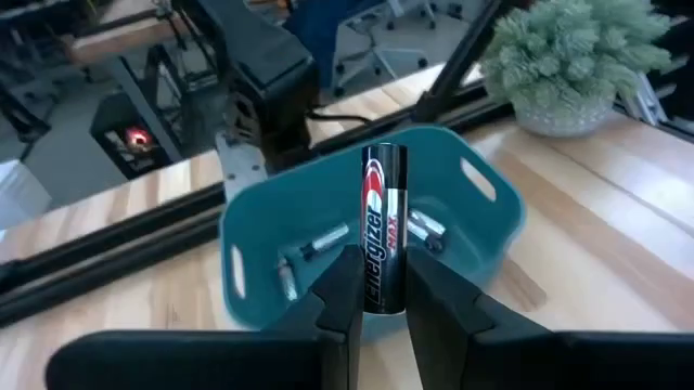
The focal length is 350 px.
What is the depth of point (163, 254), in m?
0.361
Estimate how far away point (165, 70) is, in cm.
239.5
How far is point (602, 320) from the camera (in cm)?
23.9
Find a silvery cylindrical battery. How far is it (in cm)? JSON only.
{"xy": [384, 156], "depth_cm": 10.0}
